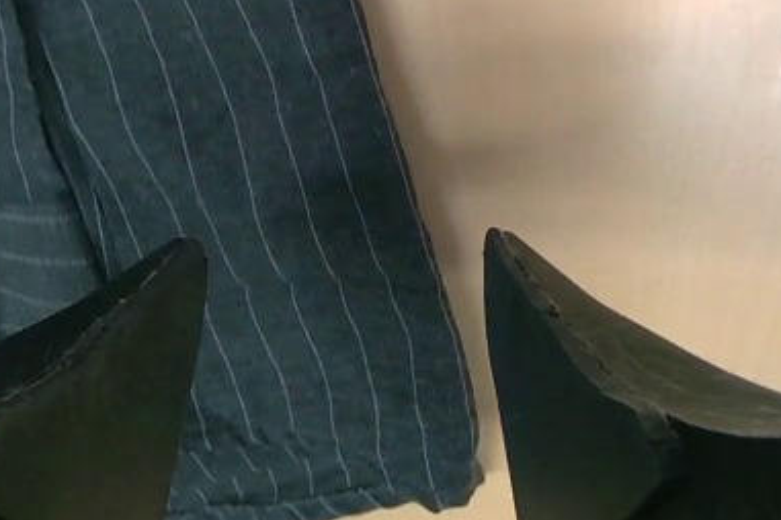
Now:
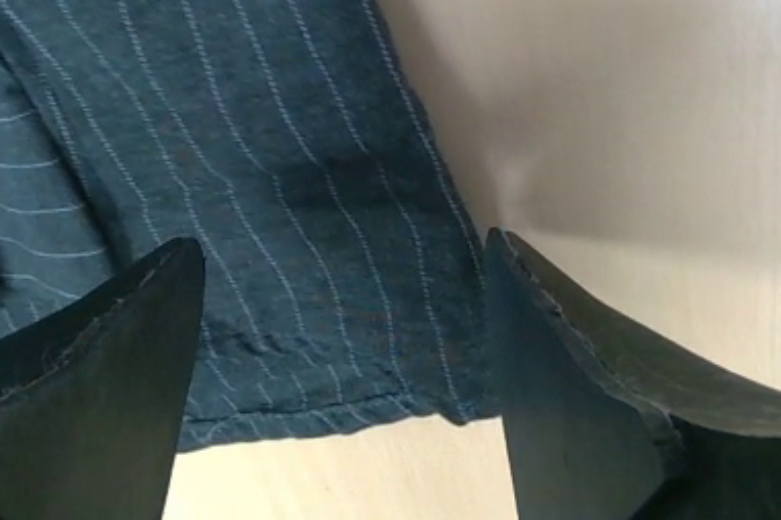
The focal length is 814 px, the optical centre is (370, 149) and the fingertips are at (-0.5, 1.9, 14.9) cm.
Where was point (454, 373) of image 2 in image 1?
[433, 465]
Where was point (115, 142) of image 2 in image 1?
[146, 245]
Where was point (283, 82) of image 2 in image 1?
[312, 192]
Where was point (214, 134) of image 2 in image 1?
[246, 247]
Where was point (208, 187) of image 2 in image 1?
[227, 292]
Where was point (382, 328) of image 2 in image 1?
[369, 424]
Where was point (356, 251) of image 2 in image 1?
[354, 354]
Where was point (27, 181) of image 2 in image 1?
[58, 277]
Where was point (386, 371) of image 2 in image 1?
[369, 463]
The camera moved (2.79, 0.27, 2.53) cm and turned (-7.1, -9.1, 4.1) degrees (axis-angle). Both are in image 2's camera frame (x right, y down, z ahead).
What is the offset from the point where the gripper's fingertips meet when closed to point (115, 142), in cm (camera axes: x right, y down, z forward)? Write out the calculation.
In image 1: (146, 245)
Lens distortion: small
With the camera's turn undone = (146, 245) rotated by (7.1, 9.1, -4.1) degrees = (285, 153)
Parallax in x = 285 - 115 = 170 px
Pixels from centre = 285 - 370 = -85 px
Depth = (focal length × move right - pixels from centre × move ahead) / parallax = (814 × 2.79 - (-85) × 2.53) / 170 = (2271.06 - (-215.05)) / 170 = 2486.11 / 170 = 14.6 cm
Right of the camera = (x - centre x) × depth / focal length = (115 - 370) × 14.6 / 814 = -4.6 cm
Down from the camera = (y - centre y) × depth / focal length = (142 - 149) × 14.6 / 814 = -0.1 cm
From the fingertips = (right, down, depth) - fingertips = (-4.6, -0.1, 14.6) - (-0.5, 1.9, 14.9) = (-4.1, -2.0, -0.3) cm
Is that point where the fingertips would close? maybe
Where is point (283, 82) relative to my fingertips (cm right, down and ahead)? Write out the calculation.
In image 1: (312, 192)
Lens distortion: small
With the camera's turn undone = (312, 192) rotated by (7.1, 9.1, -4.1) degrees = (441, 90)
Parallax in x = 441 - 283 = 158 px
Pixels from centre = 441 - 370 = 71 px
Depth = (focal length × move right - pixels from centre × move ahead) / parallax = (814 × 2.79 - 71 × 2.53) / 158 = (2271.06 - 179.63) / 158 = 2091.43 / 158 = 13.2 cm
Right of the camera = (x - centre x) × depth / focal length = (283 - 370) × 13.2 / 814 = -1.4 cm
Down from the camera = (y - centre y) × depth / focal length = (82 - 149) × 13.2 / 814 = -1.1 cm
From the fingertips = (right, down, depth) - fingertips = (-1.4, -1.1, 13.2) - (-0.5, 1.9, 14.9) = (-0.9, -3.0, -1.7) cm
Is that point where the fingertips would close? no
